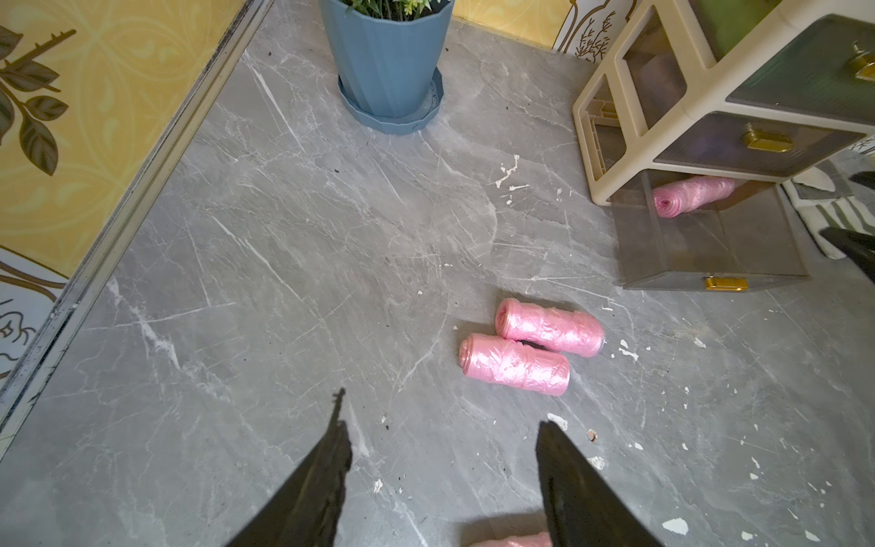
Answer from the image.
Q1. Annotating this image, I draw a line starting at the potted plant and ending at the gripper. Does it head left or right?
A1. right

Q2. Would the test x > width / 2 evaluate to true for the top drawer @ (800, 78)?
A2. yes

Q3. Someone who gets it wrong says the potted plant is on which side of the gripper in the camera view, right or left?
A3. right

